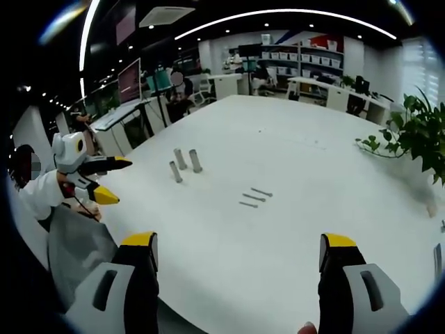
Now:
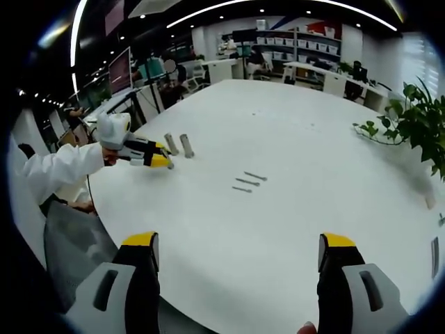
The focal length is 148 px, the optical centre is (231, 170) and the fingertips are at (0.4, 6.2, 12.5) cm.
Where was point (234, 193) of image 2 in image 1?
[240, 208]
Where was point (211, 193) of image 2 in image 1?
[218, 207]
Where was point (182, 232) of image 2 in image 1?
[188, 243]
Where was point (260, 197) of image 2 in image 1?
[265, 213]
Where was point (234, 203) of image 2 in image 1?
[241, 217]
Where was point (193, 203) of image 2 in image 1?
[201, 217]
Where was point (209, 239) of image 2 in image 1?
[215, 251]
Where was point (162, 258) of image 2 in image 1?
[161, 259]
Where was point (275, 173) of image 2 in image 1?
[280, 189]
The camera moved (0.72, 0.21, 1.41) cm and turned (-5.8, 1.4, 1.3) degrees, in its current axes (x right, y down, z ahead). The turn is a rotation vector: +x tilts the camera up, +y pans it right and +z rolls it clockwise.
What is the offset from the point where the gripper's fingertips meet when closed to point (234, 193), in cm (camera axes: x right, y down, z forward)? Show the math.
In image 1: (240, 208)
Lens distortion: small
Without the rotation = (240, 208) rotated by (5.8, -1.4, -1.3) degrees = (237, 192)
Shift in x = 237 - 234 = 3 px, too small to triangulate
Depth ~ 28.9 cm
Right of the camera = (x - centre x) * depth / focal length = (234 - 231) * 28.9 / 148 = 0.6 cm
Down from the camera = (y - centre y) * depth / focal length = (193 - 170) * 28.9 / 148 = 4.5 cm
Offset = (right, down, depth) - fingertips = (0.6, 4.5, 28.9) - (0.4, 6.2, 12.5) = (0.2, -1.7, 16.4) cm
If I closed now, would that point be between the fingertips? no
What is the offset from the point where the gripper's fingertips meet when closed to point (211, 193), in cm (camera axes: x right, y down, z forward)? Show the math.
In image 1: (218, 207)
Lens distortion: small
Without the rotation = (218, 207) rotated by (5.8, -1.4, -1.3) degrees = (215, 192)
Shift in x = 215 - 211 = 4 px, too small to triangulate
Depth ~ 29.6 cm
Right of the camera ~ -4.2 cm
Down from the camera ~ 4.7 cm
Offset = (right, down, depth) - fingertips = (-4.2, 4.7, 29.6) - (0.4, 6.2, 12.5) = (-4.6, -1.5, 17.1) cm
If I closed now, would that point be between the fingertips? no
